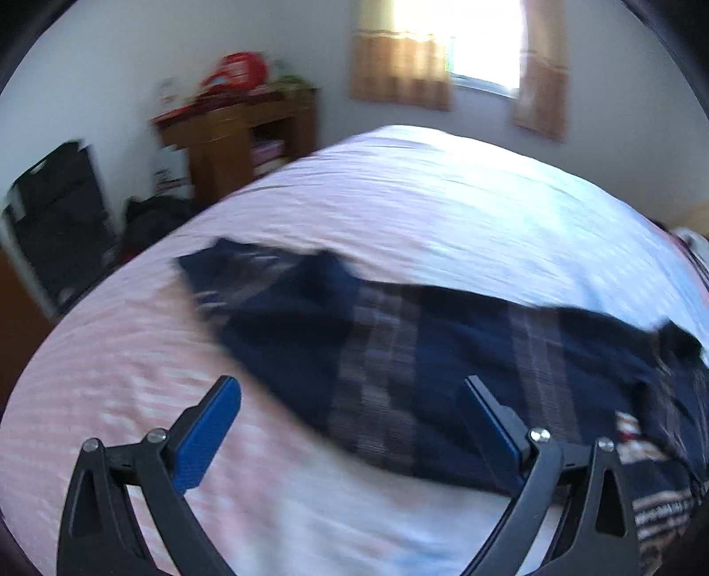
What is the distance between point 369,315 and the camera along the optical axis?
218mm

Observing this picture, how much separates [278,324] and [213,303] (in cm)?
6.8

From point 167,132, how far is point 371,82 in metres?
1.426

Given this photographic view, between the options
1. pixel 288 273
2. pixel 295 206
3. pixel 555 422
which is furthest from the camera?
pixel 295 206

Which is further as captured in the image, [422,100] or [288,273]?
[422,100]

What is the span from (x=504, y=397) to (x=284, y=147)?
2070mm

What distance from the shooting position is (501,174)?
1.768 feet

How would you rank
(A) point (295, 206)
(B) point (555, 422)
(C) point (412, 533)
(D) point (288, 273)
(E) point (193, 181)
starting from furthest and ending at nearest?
(E) point (193, 181), (A) point (295, 206), (D) point (288, 273), (B) point (555, 422), (C) point (412, 533)

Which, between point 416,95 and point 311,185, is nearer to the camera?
point 311,185

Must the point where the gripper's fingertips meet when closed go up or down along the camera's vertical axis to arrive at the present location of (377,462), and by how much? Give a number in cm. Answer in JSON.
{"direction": "down", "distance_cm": 5.7}

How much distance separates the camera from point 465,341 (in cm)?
20.1

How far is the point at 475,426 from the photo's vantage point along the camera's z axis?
0.280ft

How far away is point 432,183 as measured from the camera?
445 millimetres

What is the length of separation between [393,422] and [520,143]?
2.011 meters

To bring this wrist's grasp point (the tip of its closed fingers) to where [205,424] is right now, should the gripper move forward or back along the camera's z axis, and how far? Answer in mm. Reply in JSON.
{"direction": "back", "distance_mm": 54}

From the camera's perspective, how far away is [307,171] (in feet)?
1.599

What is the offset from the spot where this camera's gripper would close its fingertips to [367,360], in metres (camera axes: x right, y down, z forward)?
(0.015, 0.006, 0.057)

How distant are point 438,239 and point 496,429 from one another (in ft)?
0.891

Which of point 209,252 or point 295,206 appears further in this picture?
point 295,206

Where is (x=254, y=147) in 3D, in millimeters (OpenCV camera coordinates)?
(-587, -997, 1473)

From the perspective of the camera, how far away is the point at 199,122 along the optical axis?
107.2 cm

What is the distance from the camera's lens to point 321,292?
0.224 meters

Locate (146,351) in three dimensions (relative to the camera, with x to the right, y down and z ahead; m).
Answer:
(-0.168, 0.041, 0.181)

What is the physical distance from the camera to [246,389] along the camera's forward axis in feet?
0.554

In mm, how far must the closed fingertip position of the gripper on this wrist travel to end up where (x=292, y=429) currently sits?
58

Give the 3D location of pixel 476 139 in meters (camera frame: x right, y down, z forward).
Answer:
(0.898, -1.125, 1.464)

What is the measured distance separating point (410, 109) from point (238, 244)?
1.896 m
